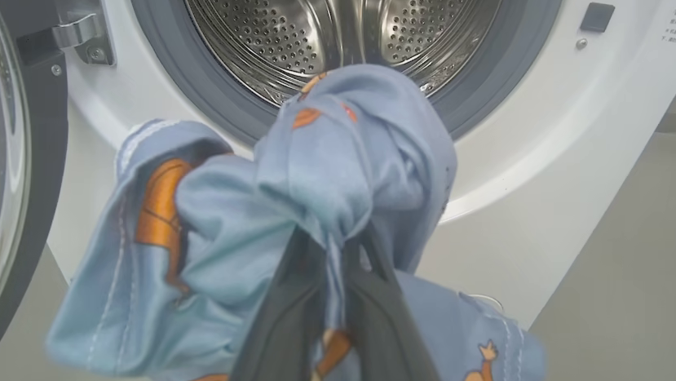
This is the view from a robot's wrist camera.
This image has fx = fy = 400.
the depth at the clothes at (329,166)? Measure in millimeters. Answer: Approx. 84 millimetres.
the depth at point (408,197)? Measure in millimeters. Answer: Approx. 101 millimetres.
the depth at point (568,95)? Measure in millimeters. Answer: Approx. 354 millimetres.
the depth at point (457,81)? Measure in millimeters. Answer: Approx. 376 millimetres.
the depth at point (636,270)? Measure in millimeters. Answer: Approx. 746 millimetres.
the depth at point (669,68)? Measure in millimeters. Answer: Approx. 324 millimetres.
